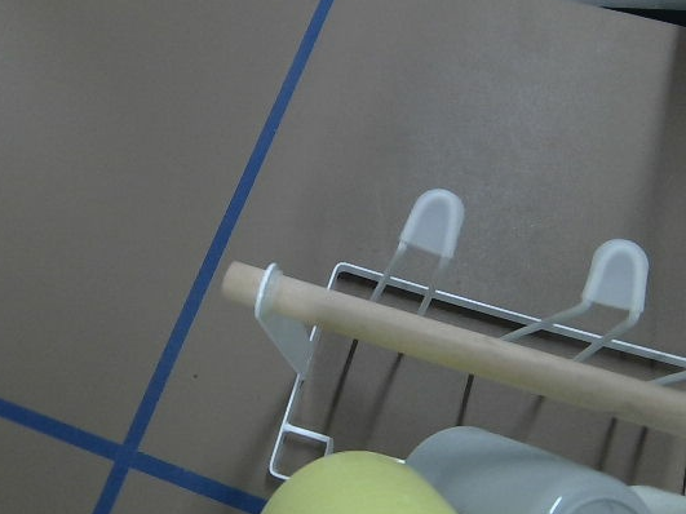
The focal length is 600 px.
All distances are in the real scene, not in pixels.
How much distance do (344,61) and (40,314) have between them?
272 mm

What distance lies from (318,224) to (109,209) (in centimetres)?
14.4

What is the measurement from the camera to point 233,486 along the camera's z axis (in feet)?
1.128

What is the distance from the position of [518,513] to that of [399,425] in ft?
0.522

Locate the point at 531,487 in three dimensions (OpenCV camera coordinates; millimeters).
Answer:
(62, 76, 197)

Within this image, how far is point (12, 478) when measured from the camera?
1.148 feet

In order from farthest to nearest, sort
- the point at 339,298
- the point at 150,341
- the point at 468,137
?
the point at 468,137 > the point at 150,341 > the point at 339,298

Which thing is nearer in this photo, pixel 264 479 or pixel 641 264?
pixel 641 264

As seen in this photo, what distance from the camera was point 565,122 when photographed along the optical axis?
1.360 ft

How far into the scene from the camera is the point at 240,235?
15.59 inches

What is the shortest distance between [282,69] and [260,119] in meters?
0.044

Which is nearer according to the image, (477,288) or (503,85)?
(477,288)

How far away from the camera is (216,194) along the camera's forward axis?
407 mm

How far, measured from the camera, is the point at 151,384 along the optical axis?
1.199ft

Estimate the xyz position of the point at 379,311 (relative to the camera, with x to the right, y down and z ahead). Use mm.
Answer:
(12, 18, 197)

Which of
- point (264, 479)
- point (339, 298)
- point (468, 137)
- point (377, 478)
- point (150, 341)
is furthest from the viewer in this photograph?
point (468, 137)

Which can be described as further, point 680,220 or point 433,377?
point 680,220

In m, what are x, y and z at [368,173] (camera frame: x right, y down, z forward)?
(0.018, -0.057, 0.408)

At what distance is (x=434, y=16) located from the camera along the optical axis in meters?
0.448

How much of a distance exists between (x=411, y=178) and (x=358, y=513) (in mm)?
286

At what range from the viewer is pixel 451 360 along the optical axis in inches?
7.56

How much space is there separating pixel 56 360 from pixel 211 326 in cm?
10.0

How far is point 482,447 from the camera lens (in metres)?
0.236
